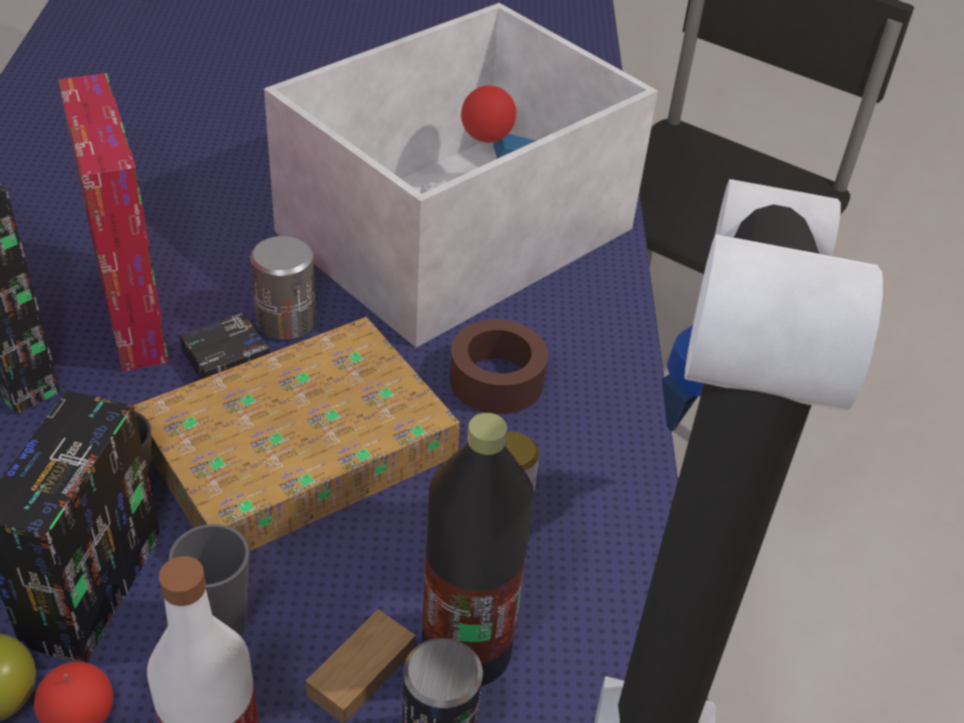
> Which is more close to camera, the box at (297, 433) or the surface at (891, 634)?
the box at (297, 433)
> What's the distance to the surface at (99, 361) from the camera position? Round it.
4 feet
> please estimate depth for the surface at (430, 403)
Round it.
4 feet
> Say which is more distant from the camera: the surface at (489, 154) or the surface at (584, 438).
the surface at (489, 154)
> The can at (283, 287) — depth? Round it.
4 feet
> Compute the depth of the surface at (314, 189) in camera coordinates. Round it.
5 feet
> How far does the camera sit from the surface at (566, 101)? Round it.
5 feet
